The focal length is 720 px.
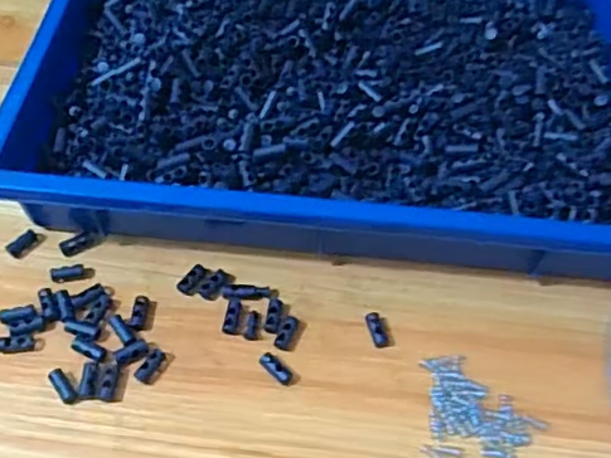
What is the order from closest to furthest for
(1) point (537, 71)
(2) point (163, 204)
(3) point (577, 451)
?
(3) point (577, 451)
(2) point (163, 204)
(1) point (537, 71)

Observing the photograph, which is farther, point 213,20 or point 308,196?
point 213,20

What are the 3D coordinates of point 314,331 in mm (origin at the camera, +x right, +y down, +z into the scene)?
(5, 55, 391)

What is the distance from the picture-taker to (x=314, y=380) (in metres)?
0.38

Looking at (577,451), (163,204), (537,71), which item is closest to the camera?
(577,451)

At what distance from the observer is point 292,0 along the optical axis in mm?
463

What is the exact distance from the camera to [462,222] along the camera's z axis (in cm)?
39.7

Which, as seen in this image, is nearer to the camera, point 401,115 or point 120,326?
point 120,326

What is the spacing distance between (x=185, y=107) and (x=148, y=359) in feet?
0.47

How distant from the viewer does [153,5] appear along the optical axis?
0.46 metres

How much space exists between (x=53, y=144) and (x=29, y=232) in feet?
0.17

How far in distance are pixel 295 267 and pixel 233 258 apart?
0.118 feet

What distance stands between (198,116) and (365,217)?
0.11m

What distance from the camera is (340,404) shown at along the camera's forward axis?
369mm

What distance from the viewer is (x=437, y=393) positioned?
0.37m

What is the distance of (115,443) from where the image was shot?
35.5 cm

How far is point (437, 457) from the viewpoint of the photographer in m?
0.35

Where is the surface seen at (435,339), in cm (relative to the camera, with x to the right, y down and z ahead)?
(7.0, 5.9, 39.1)

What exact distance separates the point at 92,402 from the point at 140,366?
29 mm

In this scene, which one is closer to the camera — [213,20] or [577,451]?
[577,451]

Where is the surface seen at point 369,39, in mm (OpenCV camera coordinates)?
(41, -120, 458)

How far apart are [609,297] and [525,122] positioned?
110mm

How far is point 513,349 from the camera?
0.39 meters
